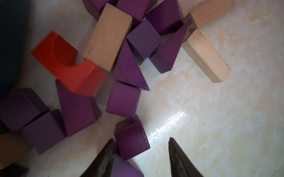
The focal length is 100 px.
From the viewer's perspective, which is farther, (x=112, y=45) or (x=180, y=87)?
(x=180, y=87)

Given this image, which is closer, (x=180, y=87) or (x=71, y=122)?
(x=71, y=122)

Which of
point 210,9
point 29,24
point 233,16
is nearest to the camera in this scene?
point 29,24

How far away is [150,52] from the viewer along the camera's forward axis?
0.346ft

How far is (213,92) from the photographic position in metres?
0.15

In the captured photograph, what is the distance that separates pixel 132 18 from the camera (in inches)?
4.16

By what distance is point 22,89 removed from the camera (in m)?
0.10

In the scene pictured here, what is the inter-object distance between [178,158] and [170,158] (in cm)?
2.4

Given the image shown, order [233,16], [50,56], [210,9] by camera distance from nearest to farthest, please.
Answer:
[50,56], [210,9], [233,16]

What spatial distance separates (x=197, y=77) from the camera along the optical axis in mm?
146

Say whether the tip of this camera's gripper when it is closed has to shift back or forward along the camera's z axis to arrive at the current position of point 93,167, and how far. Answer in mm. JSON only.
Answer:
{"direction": "back", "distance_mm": 32}

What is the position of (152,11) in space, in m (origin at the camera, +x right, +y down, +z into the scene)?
(0.015, -0.085, 0.119)

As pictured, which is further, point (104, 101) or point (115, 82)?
point (104, 101)

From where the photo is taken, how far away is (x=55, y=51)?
0.09 metres

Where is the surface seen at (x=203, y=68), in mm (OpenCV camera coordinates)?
(91, -24, 143)

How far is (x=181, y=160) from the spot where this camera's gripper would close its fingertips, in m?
0.04

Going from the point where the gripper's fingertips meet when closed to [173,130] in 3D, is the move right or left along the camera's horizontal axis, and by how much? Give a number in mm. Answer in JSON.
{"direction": "right", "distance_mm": 46}

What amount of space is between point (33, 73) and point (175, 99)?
6.84 inches

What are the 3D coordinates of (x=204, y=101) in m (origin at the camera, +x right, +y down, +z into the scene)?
(0.095, 0.020, 0.147)

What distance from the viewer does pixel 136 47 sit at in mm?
103

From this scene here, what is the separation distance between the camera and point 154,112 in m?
0.13

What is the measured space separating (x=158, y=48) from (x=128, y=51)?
0.03 meters

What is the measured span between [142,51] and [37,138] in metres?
0.13

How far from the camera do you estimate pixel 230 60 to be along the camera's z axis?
0.16 metres

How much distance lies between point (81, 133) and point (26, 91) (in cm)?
6.9

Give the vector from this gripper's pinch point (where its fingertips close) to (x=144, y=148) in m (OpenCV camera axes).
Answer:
(0.004, 0.009, 0.005)

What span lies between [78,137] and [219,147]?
19.7 centimetres
